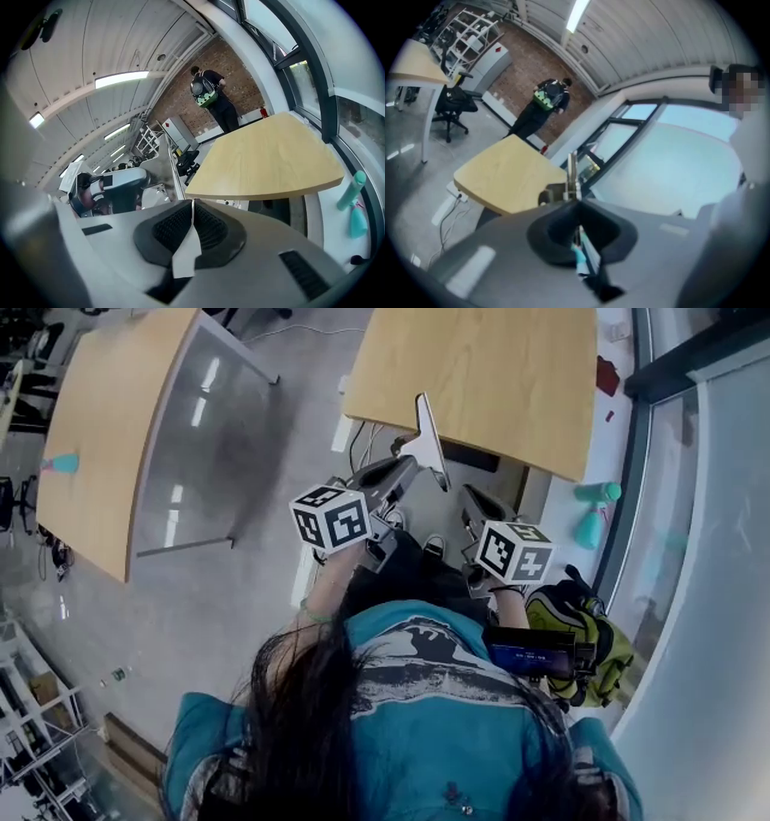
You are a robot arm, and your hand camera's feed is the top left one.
Seen from the camera, point (109, 166) lies at a depth of 470 cm.
The depth of point (160, 71) is 219 cm.
Between point (179, 120) and point (135, 82), the object deeper in the scene is point (179, 120).
How much farther point (132, 117) is than point (180, 97) from the camera: 80 cm.
